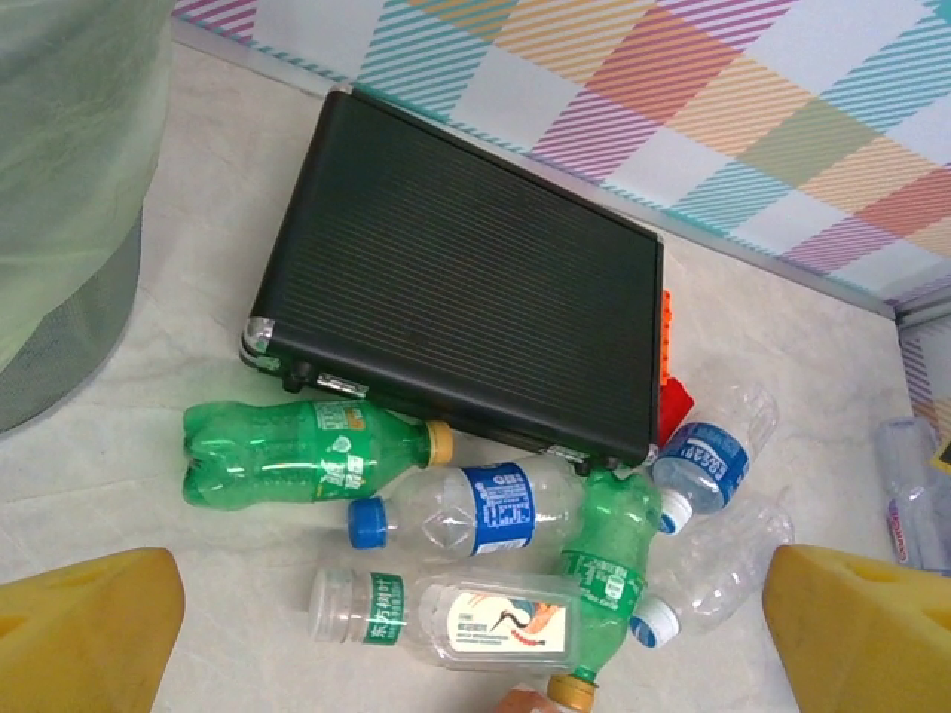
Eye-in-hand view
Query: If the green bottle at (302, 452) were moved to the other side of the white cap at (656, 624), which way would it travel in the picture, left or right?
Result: right
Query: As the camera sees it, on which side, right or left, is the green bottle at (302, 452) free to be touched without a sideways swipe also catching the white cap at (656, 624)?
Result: left
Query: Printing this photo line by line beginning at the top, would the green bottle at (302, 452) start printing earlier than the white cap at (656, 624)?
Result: yes
